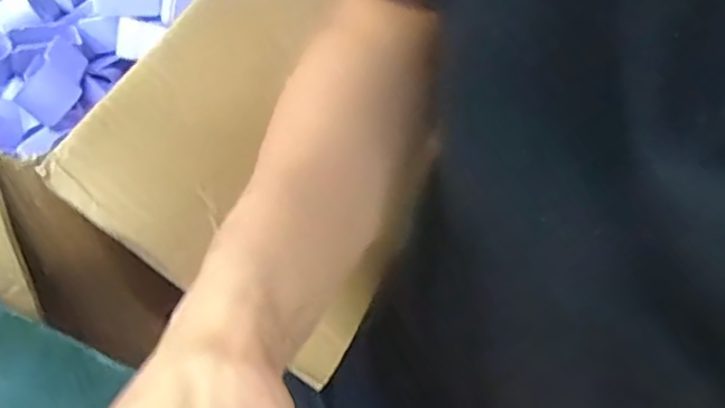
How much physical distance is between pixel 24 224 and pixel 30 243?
16 millimetres

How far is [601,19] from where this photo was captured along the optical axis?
0.24m

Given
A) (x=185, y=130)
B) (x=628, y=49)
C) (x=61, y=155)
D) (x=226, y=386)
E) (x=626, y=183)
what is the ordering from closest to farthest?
(x=226, y=386) < (x=628, y=49) < (x=626, y=183) < (x=61, y=155) < (x=185, y=130)

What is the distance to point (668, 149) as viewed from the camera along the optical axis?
0.832ft

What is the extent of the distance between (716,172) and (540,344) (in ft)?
0.46

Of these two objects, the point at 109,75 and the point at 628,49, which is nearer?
the point at 628,49

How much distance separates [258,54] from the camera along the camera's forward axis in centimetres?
46.3

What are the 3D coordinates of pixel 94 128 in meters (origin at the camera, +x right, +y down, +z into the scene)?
(-0.140, -0.039, 0.339)

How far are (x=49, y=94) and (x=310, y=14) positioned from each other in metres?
0.20

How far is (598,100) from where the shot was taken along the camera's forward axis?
10.16 inches

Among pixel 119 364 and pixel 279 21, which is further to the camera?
pixel 279 21

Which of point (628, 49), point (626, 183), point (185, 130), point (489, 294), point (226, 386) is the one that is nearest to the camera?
point (226, 386)

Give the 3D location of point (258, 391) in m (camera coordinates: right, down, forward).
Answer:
(-0.029, 0.052, 0.178)

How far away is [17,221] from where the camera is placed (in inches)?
14.05

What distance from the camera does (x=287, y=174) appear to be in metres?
0.29

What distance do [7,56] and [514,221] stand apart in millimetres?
423

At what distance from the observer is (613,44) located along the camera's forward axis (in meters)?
0.24

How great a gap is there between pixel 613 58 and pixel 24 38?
0.47 metres

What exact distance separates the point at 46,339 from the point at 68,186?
4.42 inches

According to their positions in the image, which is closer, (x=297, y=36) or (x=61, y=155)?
(x=61, y=155)

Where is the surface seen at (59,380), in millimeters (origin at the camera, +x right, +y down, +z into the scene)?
(-171, 100, 359)

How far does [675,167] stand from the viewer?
0.26 m

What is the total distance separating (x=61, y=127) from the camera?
0.48 m
